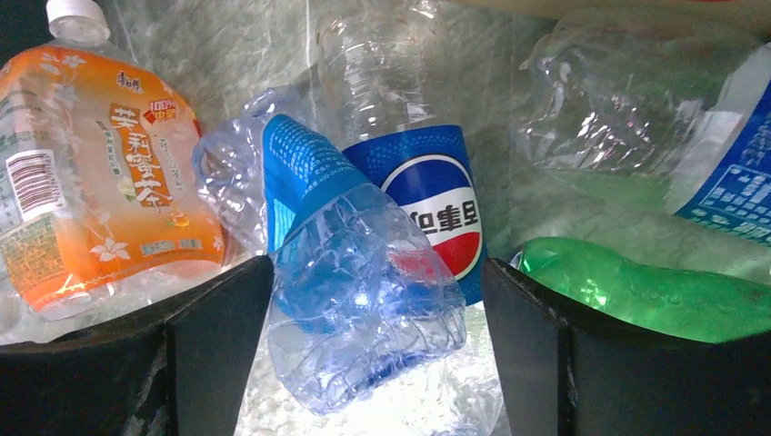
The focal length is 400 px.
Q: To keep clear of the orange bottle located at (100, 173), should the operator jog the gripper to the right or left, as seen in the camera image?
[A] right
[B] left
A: [A]
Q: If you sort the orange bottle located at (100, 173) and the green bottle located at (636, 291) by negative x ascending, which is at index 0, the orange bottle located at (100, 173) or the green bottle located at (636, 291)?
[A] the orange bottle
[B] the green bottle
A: [B]
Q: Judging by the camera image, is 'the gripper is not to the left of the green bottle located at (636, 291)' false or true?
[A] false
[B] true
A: [A]
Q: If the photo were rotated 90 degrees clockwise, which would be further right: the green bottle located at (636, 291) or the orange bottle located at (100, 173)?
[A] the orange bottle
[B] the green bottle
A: [A]
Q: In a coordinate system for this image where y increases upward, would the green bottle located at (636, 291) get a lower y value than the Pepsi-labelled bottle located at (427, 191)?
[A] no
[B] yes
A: [B]
